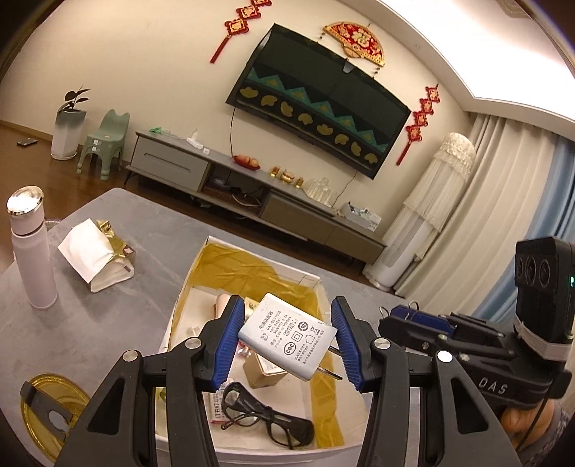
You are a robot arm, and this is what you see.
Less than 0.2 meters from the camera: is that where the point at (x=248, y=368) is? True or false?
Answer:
False
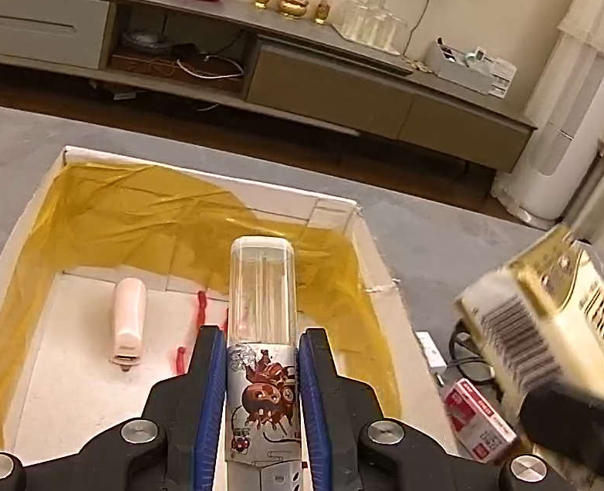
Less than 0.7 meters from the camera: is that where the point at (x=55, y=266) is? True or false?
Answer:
True
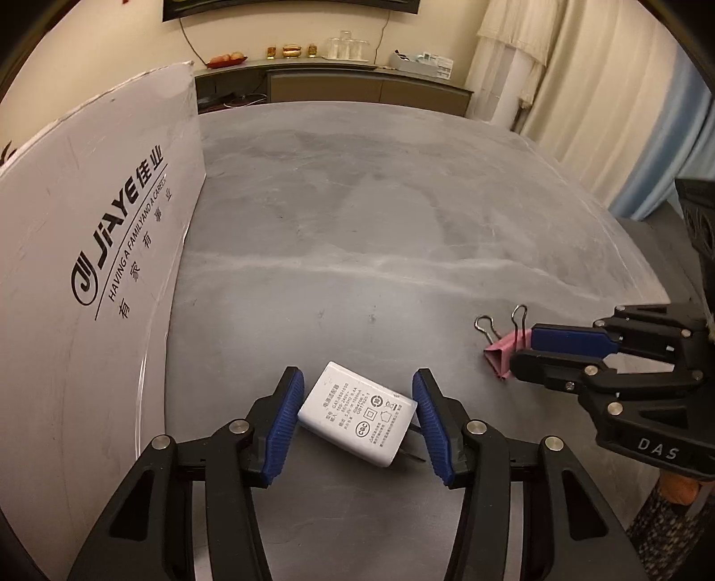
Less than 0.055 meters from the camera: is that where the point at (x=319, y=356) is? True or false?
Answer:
False
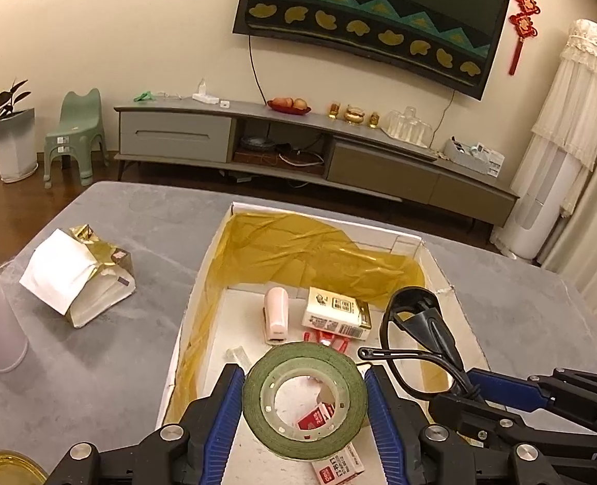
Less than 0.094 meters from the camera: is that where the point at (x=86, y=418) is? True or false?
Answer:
False
